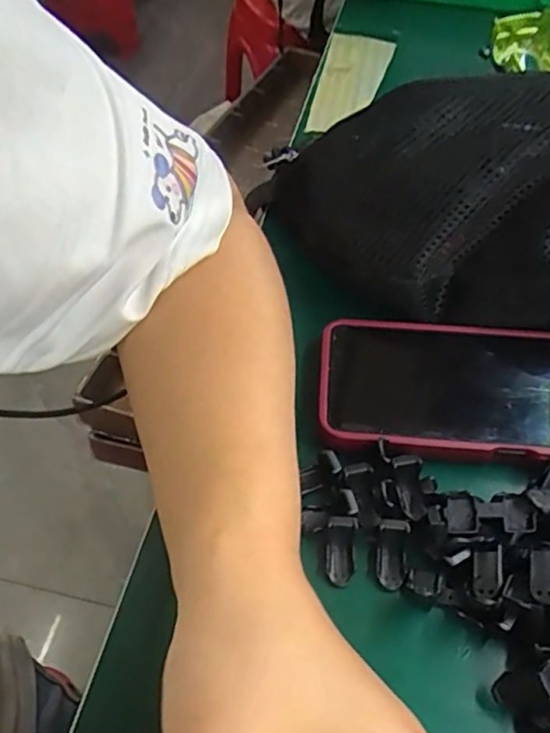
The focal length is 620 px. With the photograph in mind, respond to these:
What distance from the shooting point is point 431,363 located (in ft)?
1.242

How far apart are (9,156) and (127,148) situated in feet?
0.180

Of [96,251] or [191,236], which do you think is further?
[191,236]

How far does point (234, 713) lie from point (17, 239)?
0.165 metres

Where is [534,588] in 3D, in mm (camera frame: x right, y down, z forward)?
(100, 87, 231)

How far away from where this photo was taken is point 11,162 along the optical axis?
20.6 centimetres

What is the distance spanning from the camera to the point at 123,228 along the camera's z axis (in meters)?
0.245

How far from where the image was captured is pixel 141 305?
268 millimetres

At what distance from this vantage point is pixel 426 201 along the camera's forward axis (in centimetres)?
33.9

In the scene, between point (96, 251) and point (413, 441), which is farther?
point (413, 441)

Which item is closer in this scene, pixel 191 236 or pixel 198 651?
pixel 198 651

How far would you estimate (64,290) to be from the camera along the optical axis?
0.238m

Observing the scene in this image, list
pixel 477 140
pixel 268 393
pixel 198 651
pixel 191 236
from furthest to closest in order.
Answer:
pixel 477 140, pixel 191 236, pixel 268 393, pixel 198 651

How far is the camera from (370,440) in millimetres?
292

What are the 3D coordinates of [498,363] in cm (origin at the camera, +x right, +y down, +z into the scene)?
(12.6, 0.1, 36.0)

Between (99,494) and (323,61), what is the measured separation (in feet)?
2.724

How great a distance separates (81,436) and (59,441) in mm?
42

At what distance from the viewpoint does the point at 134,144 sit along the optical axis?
25.5cm

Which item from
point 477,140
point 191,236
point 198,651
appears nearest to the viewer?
point 198,651

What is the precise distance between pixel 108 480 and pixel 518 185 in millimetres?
983

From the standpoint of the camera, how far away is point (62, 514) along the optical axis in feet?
3.427

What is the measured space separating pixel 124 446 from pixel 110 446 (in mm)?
22

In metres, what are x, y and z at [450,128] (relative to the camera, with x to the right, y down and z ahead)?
(0.088, -0.117, 0.338)
